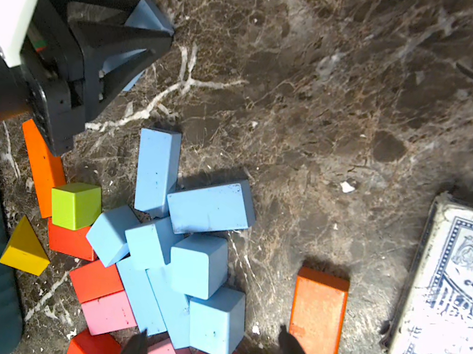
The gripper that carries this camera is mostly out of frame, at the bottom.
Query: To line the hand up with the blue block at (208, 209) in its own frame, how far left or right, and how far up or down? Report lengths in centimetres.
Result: The alignment correction needed for the blue block at (208, 209) in the tool frame is 0.2 cm left and 4.0 cm down.
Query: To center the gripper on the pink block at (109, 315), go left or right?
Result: Relative to my fingers, the pink block at (109, 315) is on my left.
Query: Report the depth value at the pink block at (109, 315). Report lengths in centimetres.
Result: Measured from the camera, the pink block at (109, 315) is 28.0 cm away.
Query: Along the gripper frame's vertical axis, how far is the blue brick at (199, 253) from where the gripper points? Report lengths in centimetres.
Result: The up/down move of the end effector in its own frame that lines it up with the blue brick at (199, 253) is 5.7 cm down.
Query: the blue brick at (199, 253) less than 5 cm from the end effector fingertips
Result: No.
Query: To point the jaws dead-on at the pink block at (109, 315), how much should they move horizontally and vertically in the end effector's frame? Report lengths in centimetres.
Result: The alignment correction needed for the pink block at (109, 315) in gripper coordinates is 8.8 cm left and 15.0 cm down.
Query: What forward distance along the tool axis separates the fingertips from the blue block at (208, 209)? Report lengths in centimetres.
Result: The gripper's remaining advance to be level with the blue block at (208, 209) is 12.3 cm.
